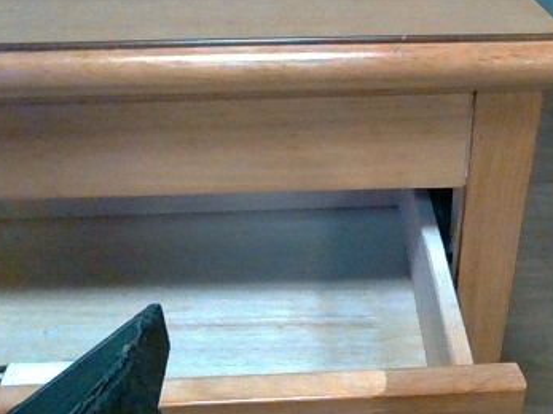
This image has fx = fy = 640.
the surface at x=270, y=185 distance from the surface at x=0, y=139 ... 14 cm
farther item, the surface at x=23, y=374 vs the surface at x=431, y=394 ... the surface at x=23, y=374
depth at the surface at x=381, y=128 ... 34 cm
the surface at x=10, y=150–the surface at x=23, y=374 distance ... 14 cm
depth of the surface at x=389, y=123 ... 33 cm
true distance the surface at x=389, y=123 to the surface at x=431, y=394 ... 15 cm
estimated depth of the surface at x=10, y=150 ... 36 cm
